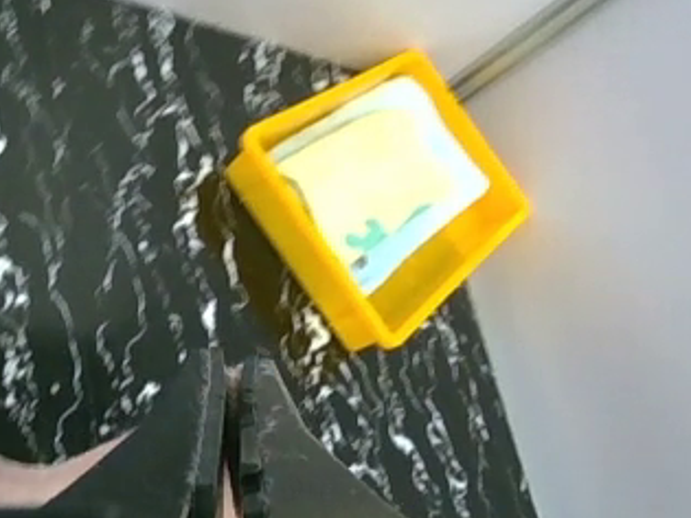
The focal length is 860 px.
Operator: Need the closer of the spot at (661, 365) and the spot at (23, 102) to the camera. Tell me briefly.
Robot: The spot at (23, 102) sits closer.
Operator: Need the closer of the spot at (613, 426) and the yellow tray at (299, 260) to the camera. Tell me briefly.
Robot: The yellow tray at (299, 260) sits closer.
Operator: Need the closer of the spot at (102, 468) and the spot at (540, 222) to the camera. Tell me briefly.
Robot: The spot at (102, 468) sits closer.
Operator: What is the true 3D distance from the spot at (540, 222) to the yellow tray at (299, 260)? Tell me briefly.
Robot: About 37.3 centimeters apart.
